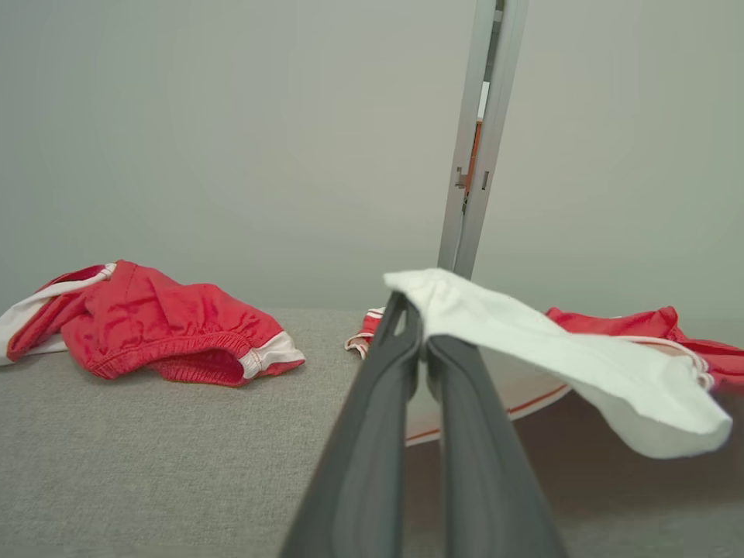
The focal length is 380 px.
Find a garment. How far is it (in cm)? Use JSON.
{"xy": [133, 320], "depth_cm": 31.1}
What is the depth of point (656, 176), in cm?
72.9
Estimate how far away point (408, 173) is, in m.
0.67
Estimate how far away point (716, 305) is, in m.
0.88
